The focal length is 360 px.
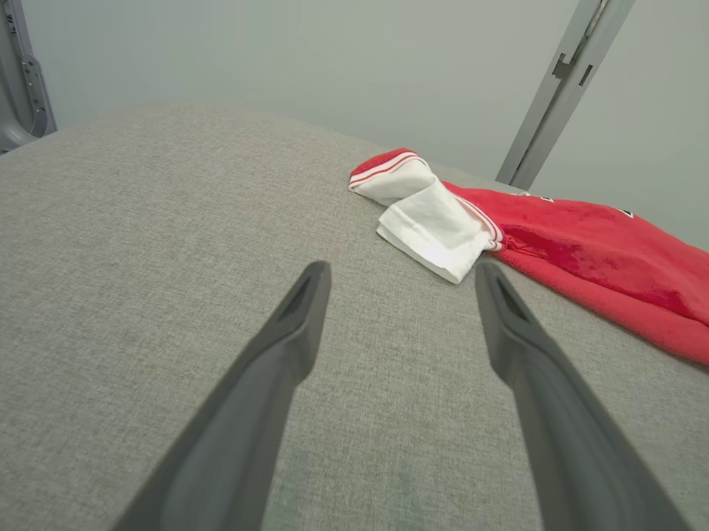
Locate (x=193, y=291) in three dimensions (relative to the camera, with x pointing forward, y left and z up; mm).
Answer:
(211, 89, -15)

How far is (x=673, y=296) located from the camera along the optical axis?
0.792 feet

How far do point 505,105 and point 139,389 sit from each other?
67.9 centimetres

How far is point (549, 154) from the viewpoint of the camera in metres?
0.66

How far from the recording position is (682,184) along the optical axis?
62.8 cm

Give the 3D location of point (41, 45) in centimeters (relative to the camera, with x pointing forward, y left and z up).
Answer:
(72.9, 62.4, 44.0)

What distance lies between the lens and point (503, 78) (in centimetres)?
59.4

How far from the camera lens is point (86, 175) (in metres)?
0.28

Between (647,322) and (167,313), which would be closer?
(167,313)

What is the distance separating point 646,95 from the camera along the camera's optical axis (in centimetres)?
55.7

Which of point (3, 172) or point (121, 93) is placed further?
point (121, 93)

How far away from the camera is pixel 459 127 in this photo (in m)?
0.66

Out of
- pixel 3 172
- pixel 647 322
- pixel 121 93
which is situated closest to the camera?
pixel 647 322

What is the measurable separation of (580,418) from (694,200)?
0.88 meters

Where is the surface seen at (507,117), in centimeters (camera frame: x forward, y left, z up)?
(63.3, -28.3, 27.6)

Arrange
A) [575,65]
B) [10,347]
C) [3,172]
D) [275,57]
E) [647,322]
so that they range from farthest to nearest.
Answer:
[275,57]
[575,65]
[3,172]
[647,322]
[10,347]

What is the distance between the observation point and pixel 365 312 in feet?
0.71

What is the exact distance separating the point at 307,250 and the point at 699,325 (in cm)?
28.6

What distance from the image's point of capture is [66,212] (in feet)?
0.80

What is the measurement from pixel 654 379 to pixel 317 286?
25.1 centimetres

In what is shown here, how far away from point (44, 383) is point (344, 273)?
15.4cm

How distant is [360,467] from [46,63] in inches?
39.43
